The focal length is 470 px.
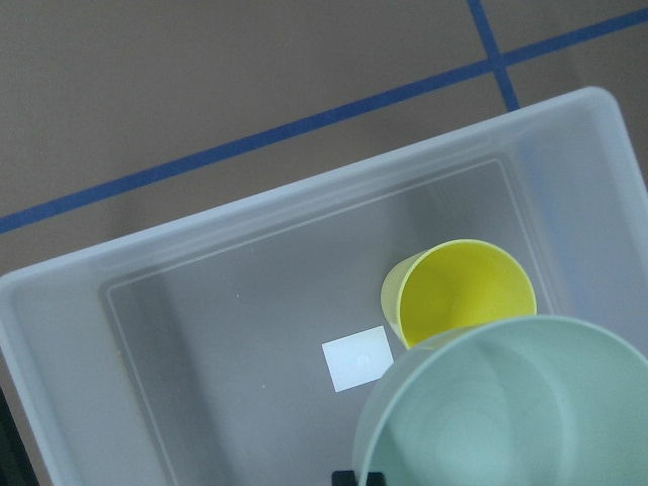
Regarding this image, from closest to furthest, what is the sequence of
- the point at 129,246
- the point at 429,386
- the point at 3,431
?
the point at 429,386, the point at 129,246, the point at 3,431

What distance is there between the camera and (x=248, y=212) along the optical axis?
0.23m

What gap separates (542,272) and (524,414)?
16.8 cm

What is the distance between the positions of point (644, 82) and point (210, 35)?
1.064ft

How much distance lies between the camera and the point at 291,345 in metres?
0.32

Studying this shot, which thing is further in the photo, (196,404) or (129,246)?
(196,404)

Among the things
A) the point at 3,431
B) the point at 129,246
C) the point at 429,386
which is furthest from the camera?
the point at 3,431

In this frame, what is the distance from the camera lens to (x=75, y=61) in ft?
1.02

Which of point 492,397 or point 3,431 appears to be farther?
point 3,431

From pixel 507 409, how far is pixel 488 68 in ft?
0.81

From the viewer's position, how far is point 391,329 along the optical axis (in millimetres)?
330

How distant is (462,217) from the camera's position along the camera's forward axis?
0.34m

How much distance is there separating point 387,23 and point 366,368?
0.24m

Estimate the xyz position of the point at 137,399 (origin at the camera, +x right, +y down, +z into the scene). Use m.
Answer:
(-0.123, 0.101, 0.310)

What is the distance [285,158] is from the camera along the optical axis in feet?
1.06

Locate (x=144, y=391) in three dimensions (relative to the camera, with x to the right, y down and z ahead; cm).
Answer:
(-11.9, 9.6, 31.1)

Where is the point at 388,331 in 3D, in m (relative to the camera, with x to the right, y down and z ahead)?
(0.045, 0.060, 0.330)

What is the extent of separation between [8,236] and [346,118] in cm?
23.6

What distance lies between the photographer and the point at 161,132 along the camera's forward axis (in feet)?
1.03

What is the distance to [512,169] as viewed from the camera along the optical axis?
0.34 m

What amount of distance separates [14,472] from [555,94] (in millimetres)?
454

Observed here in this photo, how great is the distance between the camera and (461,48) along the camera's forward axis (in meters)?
0.34

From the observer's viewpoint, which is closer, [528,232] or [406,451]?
[406,451]
